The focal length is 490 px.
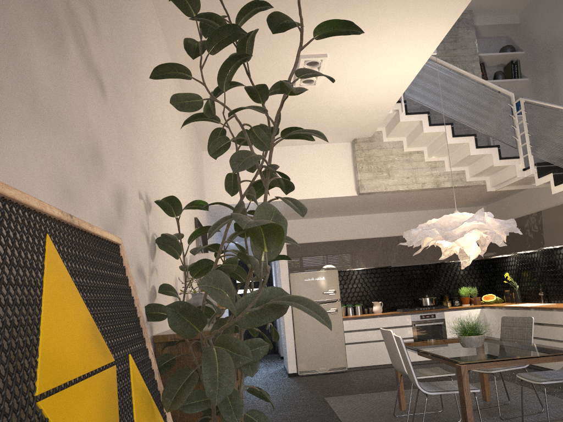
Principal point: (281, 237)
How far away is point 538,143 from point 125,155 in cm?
533

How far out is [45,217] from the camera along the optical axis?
121cm

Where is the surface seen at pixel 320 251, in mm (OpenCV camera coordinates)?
(689, 252, 8649)

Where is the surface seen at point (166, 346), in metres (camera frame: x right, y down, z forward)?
(-0.63, 0.60, 2.69)

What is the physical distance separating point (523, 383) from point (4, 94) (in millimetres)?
6544

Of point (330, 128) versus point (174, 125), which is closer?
point (174, 125)

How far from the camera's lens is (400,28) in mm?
4229

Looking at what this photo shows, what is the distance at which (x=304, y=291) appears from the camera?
818cm

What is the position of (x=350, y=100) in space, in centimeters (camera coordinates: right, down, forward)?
(81, -162, 573)

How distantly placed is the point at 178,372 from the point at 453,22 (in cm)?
388

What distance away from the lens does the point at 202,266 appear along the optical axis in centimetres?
280

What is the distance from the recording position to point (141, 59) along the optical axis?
298 centimetres

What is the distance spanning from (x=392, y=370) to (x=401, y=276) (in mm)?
1866

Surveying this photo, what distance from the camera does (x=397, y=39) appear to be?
4423mm

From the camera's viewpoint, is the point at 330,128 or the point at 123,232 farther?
the point at 330,128

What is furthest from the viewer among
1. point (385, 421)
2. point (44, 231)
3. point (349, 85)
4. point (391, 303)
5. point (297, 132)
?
point (391, 303)

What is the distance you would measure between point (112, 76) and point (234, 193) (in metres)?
0.78

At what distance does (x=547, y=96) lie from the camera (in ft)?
23.6

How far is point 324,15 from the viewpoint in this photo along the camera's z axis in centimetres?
394

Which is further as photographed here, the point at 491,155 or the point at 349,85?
the point at 491,155

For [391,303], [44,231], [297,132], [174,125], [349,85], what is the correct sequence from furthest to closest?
1. [391,303]
2. [349,85]
3. [174,125]
4. [297,132]
5. [44,231]

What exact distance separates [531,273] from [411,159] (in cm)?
285

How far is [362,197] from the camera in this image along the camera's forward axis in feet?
24.4
